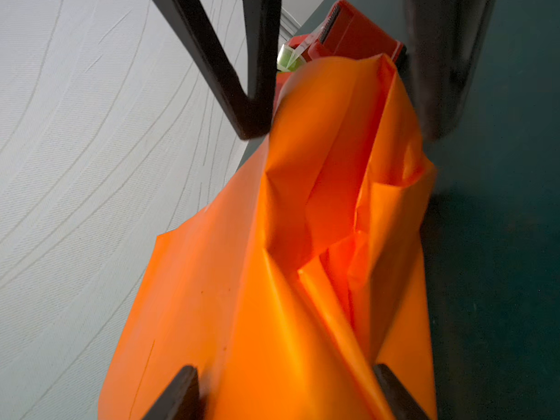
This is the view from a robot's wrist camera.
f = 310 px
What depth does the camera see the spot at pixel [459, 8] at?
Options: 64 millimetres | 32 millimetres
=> 64 millimetres
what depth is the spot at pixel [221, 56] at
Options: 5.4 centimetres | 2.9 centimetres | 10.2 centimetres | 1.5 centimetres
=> 10.2 centimetres
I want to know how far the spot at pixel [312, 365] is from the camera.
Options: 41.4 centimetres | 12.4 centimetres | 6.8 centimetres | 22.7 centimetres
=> 6.8 centimetres
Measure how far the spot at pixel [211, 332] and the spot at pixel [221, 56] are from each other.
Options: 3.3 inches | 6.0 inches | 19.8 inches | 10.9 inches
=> 3.3 inches
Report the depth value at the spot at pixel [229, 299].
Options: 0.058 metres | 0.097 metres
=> 0.097 metres
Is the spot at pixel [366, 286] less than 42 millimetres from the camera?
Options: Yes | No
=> No
